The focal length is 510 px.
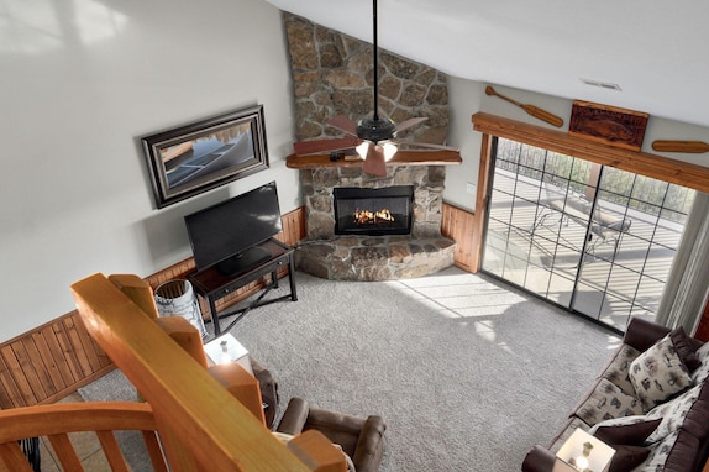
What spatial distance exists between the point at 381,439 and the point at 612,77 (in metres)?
2.96

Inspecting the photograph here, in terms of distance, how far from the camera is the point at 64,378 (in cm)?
485

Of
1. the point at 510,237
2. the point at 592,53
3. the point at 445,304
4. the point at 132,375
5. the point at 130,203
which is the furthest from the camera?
the point at 510,237

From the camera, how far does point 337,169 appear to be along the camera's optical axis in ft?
20.1

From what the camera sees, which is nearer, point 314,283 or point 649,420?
point 649,420

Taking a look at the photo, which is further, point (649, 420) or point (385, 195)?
point (385, 195)

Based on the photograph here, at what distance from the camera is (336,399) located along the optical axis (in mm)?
4795

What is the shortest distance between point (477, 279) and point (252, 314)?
9.07ft

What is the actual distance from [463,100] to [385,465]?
3.84 m

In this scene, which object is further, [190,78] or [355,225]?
[355,225]

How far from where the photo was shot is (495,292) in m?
6.15

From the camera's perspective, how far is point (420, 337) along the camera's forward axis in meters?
5.48

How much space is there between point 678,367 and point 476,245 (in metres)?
2.75

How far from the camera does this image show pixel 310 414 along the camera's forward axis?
391 centimetres

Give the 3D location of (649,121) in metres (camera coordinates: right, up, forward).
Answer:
(2.56, 0.99, 4.37)

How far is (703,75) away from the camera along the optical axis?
256 centimetres

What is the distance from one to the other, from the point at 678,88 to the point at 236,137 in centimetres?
391

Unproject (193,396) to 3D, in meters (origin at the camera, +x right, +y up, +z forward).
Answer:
(-0.17, -0.16, 0.53)

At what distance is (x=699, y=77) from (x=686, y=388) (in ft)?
8.13

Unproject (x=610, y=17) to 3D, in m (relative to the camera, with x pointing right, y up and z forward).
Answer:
(1.10, 0.93, 2.15)

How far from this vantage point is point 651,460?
3.24 meters

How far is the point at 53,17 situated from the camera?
12.6ft

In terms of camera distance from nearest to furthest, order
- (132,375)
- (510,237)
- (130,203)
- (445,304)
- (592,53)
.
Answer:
1. (132,375)
2. (592,53)
3. (130,203)
4. (445,304)
5. (510,237)
